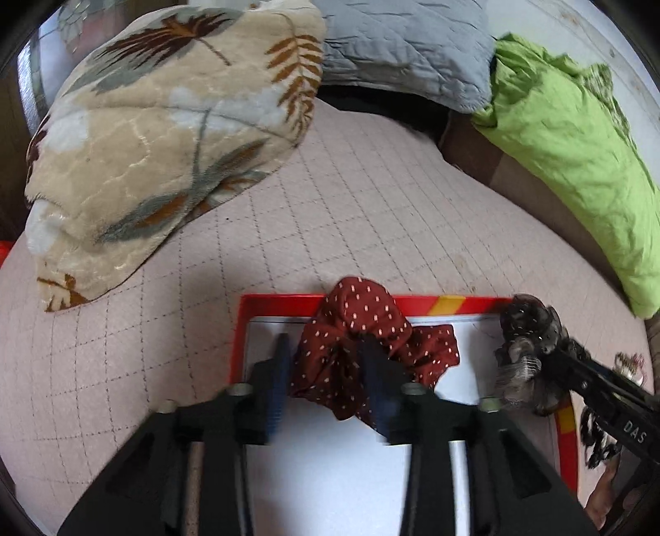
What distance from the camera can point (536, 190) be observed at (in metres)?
0.324

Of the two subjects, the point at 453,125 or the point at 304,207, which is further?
the point at 453,125

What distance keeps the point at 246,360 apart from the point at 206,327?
0.039 m

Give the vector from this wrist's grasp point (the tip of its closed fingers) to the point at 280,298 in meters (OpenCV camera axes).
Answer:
(-0.026, -0.022, 0.009)

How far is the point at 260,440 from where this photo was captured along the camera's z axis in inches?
2.60

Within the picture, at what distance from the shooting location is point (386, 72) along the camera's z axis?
28.0 centimetres

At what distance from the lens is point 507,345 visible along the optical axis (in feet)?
0.494

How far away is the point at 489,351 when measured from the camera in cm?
16.9

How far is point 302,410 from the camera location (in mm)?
129

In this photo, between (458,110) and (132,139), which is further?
(458,110)

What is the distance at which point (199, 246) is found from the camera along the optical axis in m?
0.188

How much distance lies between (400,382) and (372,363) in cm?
1.5

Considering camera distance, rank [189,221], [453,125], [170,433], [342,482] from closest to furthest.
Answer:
[170,433] → [342,482] → [189,221] → [453,125]

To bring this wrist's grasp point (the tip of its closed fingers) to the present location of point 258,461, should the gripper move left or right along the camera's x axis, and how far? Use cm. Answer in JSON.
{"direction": "left", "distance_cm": 3.8}

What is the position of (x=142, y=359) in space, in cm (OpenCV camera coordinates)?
(-12.4, 5.6, 12.9)

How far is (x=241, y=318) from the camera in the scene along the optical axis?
135 millimetres

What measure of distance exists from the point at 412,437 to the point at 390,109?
0.468m

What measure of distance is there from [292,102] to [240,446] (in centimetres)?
27.0

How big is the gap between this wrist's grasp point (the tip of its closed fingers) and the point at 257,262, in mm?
91

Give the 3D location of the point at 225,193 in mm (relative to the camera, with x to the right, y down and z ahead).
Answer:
(-95, -76, 213)

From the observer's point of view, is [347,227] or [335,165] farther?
[335,165]

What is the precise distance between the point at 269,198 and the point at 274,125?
0.072 m

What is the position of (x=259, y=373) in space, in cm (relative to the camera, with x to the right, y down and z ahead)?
(-2.6, 3.8, 9.0)

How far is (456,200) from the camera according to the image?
0.974 feet

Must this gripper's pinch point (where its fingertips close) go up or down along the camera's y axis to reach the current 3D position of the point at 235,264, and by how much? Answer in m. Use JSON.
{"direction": "up", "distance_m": 0.043}

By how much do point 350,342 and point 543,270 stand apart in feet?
1.064

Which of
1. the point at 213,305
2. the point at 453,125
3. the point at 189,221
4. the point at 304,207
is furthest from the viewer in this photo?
the point at 453,125
